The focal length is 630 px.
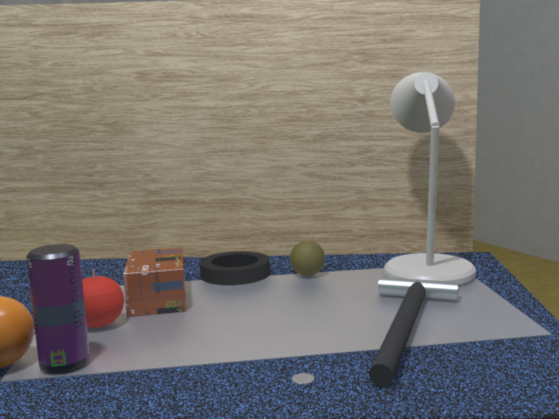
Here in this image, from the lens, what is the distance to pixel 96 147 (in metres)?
1.30

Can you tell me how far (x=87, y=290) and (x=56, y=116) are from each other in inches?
23.95

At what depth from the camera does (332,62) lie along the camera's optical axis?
1.24m

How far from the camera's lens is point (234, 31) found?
1236 millimetres

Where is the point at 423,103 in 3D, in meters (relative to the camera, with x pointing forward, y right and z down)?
(1.061, 0.245, -0.181)

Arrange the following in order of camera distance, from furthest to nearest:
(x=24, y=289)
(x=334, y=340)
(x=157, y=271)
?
1. (x=24, y=289)
2. (x=157, y=271)
3. (x=334, y=340)

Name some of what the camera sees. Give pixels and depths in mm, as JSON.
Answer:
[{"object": "coin", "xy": [303, 379], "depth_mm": 655}, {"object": "hammer", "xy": [404, 319], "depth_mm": 739}, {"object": "can", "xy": [58, 308], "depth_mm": 677}, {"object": "box", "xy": [155, 282], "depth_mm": 853}]

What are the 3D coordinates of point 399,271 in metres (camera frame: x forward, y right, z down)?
(0.954, 0.184, 0.094)

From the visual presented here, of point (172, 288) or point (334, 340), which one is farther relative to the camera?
point (172, 288)

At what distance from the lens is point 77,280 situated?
0.69 meters

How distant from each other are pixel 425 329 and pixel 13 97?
959mm

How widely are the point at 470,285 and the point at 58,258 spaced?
1.917 ft

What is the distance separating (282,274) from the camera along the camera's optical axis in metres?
1.03

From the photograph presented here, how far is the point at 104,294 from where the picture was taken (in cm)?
80.1

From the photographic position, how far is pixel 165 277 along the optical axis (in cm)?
85.4

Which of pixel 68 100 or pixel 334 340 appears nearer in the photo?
pixel 334 340

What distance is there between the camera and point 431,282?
2.855 ft

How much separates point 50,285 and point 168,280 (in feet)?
0.68
